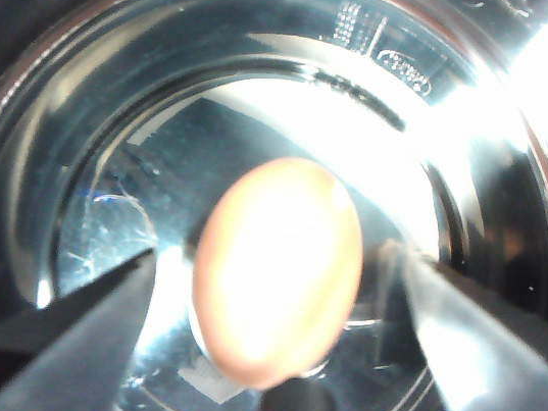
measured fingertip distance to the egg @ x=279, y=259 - 0.025 m
